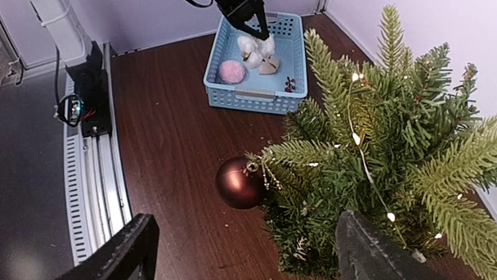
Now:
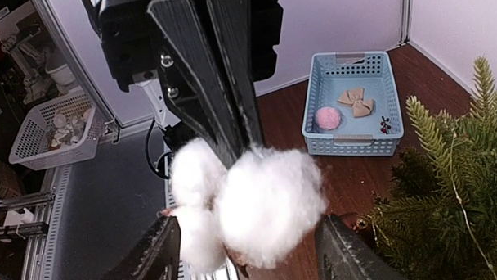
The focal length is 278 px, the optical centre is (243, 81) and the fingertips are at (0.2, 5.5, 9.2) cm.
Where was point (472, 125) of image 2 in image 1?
[375, 72]
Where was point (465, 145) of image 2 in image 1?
[366, 92]
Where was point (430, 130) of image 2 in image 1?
[328, 67]
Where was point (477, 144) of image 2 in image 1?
[380, 92]
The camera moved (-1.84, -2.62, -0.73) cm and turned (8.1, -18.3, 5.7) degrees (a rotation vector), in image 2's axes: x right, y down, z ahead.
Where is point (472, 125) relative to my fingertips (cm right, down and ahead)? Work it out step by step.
Match in image 1: (375, 72)
Lens distortion: too large to triangulate
Depth by eye ≈ 14.8 cm
Right of the camera ≈ 16.1 cm
Down from the camera ≈ 3.1 cm
From the fingertips = (right, down, depth) - fingertips = (16.1, 3.1, 14.8) - (0.2, 5.5, 9.2) = (15.9, -2.4, 5.6) cm
Would the fingertips close on that exact spot? no
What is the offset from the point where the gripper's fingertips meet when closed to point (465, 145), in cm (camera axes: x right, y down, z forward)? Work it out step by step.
Match in image 1: (366, 92)
Lens distortion: too large to triangulate
Depth by eye ≈ 15.2 cm
Right of the camera ≈ 16.0 cm
Down from the camera ≈ 4.6 cm
From the fingertips = (right, down, depth) - fingertips = (16.0, 4.6, 15.2) - (0.2, 5.5, 9.2) = (15.8, -0.9, 6.0) cm
Would the fingertips close on that exact spot? no
